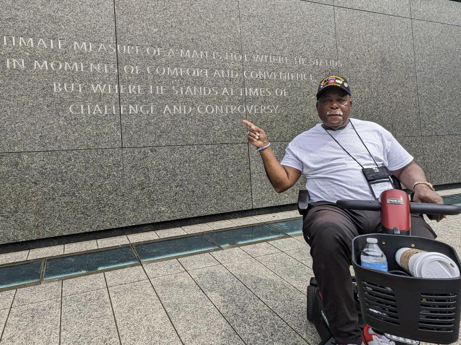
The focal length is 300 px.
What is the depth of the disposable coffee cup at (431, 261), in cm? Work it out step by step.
Opposite edges: (395, 260), (459, 271)
True size ≈ 19.8 cm
Apparent size = √((459 - 395)² + (271 - 260)²) = 65 px
Depth = focal length × true size / apparent size = 300 × 19.8 / 65 = 91.4 cm
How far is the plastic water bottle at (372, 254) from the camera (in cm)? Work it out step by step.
Opposite edges: (374, 237), (374, 269)
True size ≈ 11.2 cm
Apparent size = 269 - 237 = 32 px
Depth = focal length × true size / apparent size = 300 × 11.2 / 32 = 105.0 cm
